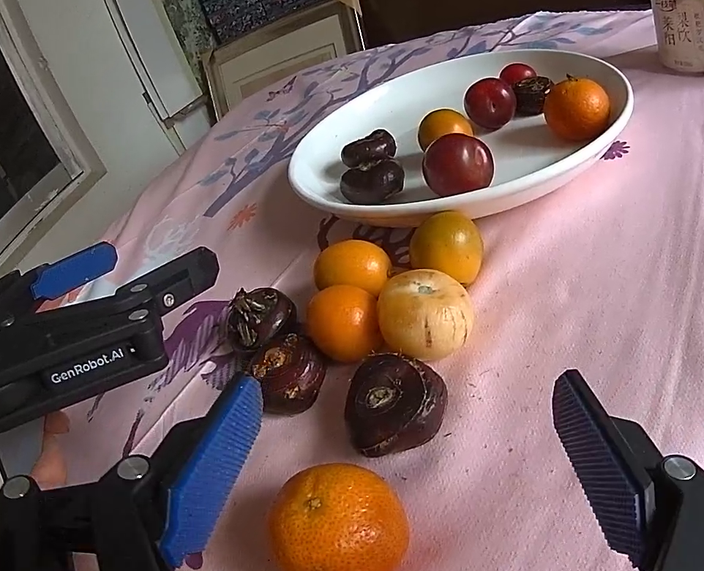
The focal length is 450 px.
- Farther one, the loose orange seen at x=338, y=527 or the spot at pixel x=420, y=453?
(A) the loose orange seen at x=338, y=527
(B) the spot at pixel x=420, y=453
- B
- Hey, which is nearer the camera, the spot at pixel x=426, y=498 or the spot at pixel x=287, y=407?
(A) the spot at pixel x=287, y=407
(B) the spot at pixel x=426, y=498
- B
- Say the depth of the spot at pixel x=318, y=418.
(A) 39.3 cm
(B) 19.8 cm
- B
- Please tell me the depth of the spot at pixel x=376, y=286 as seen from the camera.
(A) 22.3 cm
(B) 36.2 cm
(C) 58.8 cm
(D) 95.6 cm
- A
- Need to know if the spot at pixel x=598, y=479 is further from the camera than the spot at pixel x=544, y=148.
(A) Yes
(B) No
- B
